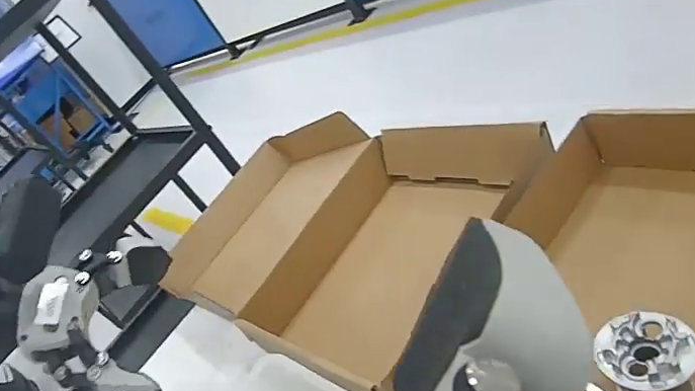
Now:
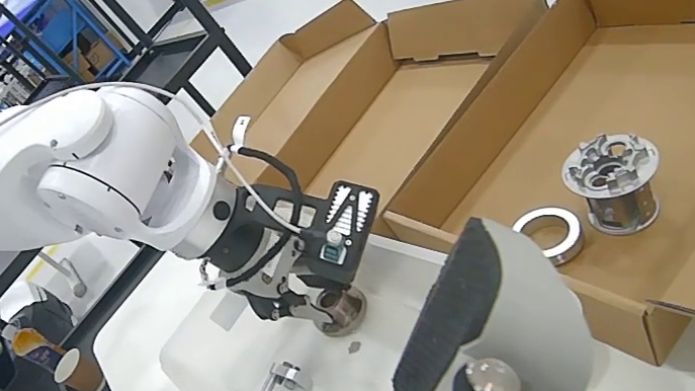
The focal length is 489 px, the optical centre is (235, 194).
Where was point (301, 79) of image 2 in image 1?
[292, 183]
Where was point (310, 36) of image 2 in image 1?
[300, 142]
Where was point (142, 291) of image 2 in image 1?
out of view
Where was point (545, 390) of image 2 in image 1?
on the gripper
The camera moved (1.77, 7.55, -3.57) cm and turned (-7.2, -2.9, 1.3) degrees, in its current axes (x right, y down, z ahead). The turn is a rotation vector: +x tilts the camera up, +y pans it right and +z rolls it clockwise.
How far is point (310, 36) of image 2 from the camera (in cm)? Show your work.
Same point in image 1: (300, 142)
Lens distortion: small
Without the rotation = (300, 142) rotated by (7.2, 2.9, -1.3) degrees = (325, 76)
Disparity in y = 76 - 36 = 40 px
Pixels from centre = 76 - 194 = -118 px
Depth = (focal length * move down - pixels from centre * move ahead) / disparity = (489 * 7.55 - (-118) * (-3.57)) / 40 = (3691.95 - 421.26) / 40 = 3270.69 / 40 = 81.8 cm
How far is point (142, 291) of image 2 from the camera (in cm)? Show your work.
Same point in image 1: out of view, so can't triangulate
Depth by eye ≈ 76.7 cm
